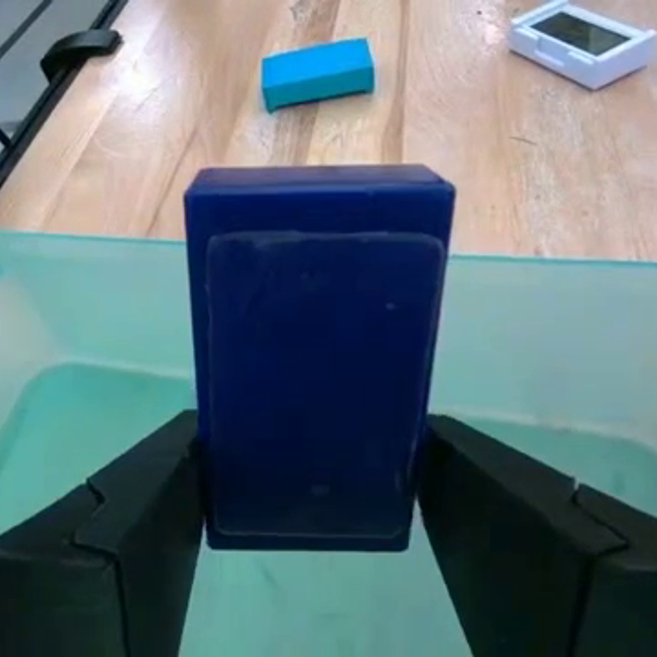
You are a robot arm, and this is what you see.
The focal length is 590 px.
Would the tool's pointing direction hit within 4.7 centimetres of the blue block at (x=323, y=72)?
No

How much further along its pointing direction must the tool tip go to reach the level of the blue block at (x=323, y=72)? Tell me briefly.
25.5 centimetres from the fingertips.

